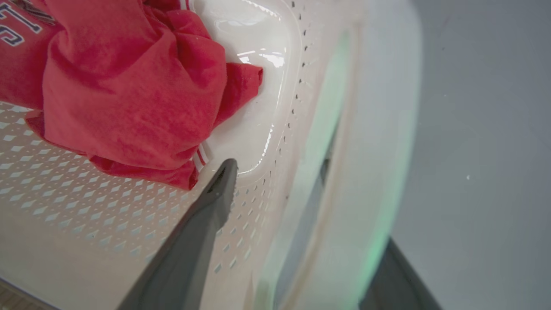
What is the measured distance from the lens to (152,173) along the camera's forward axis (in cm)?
20.8

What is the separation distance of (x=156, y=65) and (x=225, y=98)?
0.218 feet

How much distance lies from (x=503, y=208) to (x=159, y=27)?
362mm

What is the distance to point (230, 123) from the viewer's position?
0.230 m

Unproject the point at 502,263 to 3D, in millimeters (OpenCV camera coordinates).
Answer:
(256, 124, 221)

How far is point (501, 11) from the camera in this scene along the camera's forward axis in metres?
0.161

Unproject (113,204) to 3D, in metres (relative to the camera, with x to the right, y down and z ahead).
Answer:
(-0.147, 0.047, 0.191)

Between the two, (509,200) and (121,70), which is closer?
(121,70)

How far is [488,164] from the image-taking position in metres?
0.200

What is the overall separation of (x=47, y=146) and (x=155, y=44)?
176 mm

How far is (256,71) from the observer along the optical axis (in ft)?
0.647

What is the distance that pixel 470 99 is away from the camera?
18.6 cm

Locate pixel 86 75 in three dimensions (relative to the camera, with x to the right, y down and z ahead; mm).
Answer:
(-123, -51, 134)

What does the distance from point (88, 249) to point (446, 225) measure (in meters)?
0.327

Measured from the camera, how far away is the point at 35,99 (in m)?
0.148

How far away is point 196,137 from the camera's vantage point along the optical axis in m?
0.182

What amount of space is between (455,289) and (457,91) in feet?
0.734

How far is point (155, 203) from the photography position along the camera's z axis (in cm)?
20.2

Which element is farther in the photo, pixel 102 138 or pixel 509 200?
pixel 509 200

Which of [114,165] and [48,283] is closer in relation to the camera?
[48,283]

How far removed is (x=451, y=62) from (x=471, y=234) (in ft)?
0.586
